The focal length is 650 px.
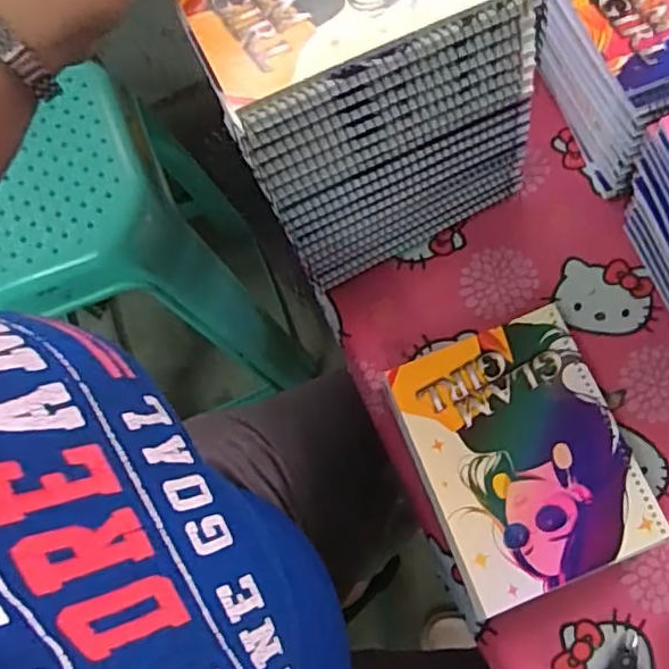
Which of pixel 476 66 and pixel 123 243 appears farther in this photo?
pixel 123 243

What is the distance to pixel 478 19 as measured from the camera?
0.41m

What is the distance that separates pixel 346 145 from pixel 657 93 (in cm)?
23.0

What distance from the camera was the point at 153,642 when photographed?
251 mm

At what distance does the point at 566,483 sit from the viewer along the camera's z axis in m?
0.45

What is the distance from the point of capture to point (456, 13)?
40.4 cm

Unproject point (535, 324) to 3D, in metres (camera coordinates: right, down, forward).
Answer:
(0.164, -0.007, 0.498)

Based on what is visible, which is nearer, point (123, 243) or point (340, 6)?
point (340, 6)

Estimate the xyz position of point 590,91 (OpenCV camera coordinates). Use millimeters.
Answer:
(212, -195, 518)

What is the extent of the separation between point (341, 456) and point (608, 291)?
0.30 metres

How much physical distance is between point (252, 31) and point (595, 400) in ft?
1.11

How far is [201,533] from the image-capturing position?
300mm

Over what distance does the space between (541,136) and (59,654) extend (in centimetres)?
54.1

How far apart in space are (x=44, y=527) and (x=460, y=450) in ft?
0.97

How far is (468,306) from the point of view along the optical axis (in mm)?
542

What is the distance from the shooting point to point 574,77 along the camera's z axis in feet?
1.76

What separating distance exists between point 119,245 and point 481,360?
1.659ft

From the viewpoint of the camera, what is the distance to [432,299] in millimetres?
552

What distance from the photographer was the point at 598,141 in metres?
0.55

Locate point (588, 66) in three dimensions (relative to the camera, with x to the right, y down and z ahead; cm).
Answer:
(20.5, -20.9, 50.4)
